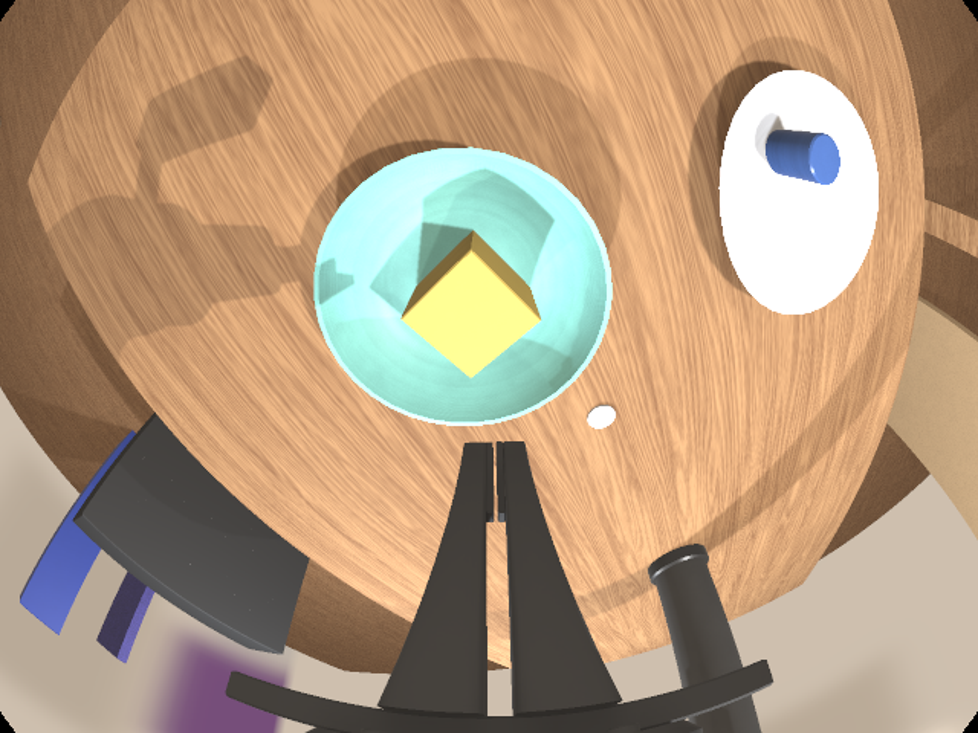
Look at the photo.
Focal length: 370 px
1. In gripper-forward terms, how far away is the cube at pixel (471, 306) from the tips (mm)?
Around 88 mm.
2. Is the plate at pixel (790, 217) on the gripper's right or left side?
Right.
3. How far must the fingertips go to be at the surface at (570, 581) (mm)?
Around 443 mm.
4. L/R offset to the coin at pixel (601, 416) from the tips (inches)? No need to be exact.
Right by 3 in.
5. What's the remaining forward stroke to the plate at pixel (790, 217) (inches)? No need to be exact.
Around 5 in.
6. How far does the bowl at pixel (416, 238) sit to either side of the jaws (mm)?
Left by 43 mm.
